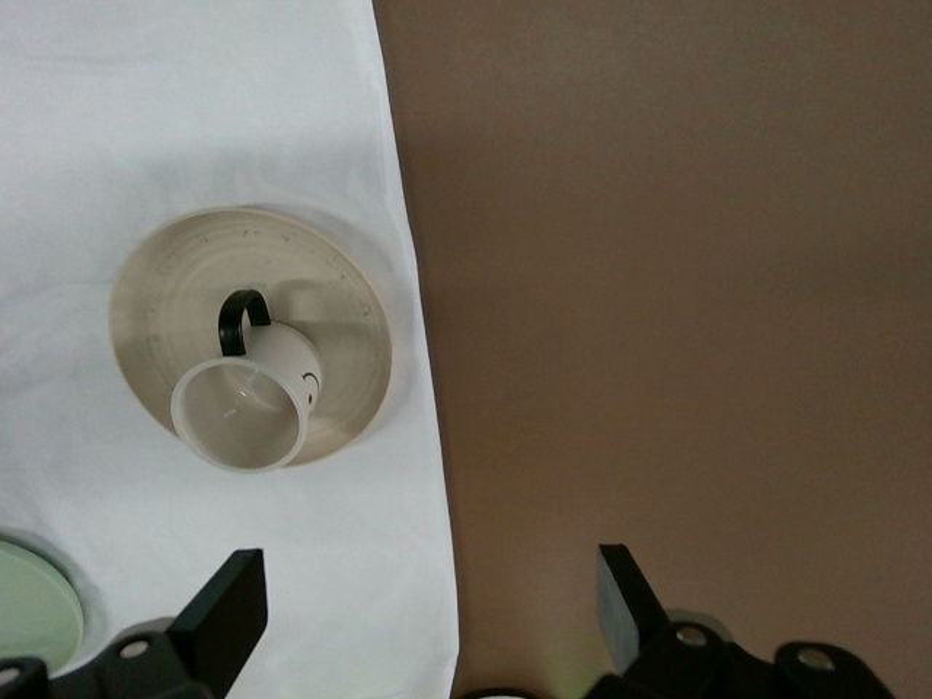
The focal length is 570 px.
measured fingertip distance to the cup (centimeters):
37.4
